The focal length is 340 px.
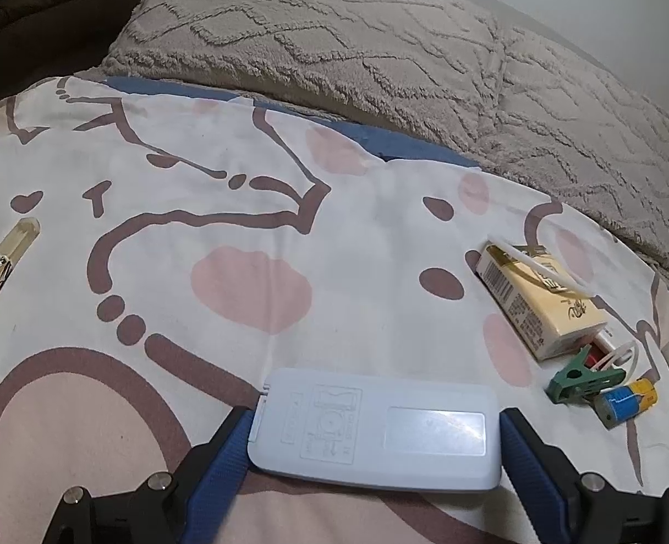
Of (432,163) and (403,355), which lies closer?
(403,355)

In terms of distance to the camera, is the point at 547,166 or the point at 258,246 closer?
the point at 258,246

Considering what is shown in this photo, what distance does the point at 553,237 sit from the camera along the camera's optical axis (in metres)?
0.24

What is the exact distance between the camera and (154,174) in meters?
0.19

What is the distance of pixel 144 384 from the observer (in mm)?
97

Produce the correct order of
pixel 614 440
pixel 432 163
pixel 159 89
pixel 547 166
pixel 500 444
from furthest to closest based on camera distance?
pixel 547 166 → pixel 159 89 → pixel 432 163 → pixel 614 440 → pixel 500 444

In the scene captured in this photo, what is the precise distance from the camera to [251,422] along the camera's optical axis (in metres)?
0.10

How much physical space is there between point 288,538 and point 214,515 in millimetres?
22

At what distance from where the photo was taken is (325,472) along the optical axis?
8.4cm

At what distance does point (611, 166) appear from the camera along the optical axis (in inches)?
17.29

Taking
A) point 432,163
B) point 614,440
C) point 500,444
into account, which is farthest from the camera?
point 432,163

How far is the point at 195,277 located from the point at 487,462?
0.14 m

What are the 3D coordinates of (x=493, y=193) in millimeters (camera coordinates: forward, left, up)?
(257, -130, 70)

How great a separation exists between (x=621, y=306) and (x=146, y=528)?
13.26 inches

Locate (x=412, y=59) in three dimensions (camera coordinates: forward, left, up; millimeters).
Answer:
(425, -103, 322)

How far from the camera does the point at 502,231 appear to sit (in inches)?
9.30

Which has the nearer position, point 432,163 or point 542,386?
point 542,386

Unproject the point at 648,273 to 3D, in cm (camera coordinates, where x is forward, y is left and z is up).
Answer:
(24.3, -32.9, 1.4)

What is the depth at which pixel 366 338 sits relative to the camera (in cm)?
13.6

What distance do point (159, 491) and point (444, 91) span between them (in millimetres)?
533

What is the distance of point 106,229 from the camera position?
0.489 feet

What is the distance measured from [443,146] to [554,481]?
463 millimetres

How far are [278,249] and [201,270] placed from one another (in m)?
0.04
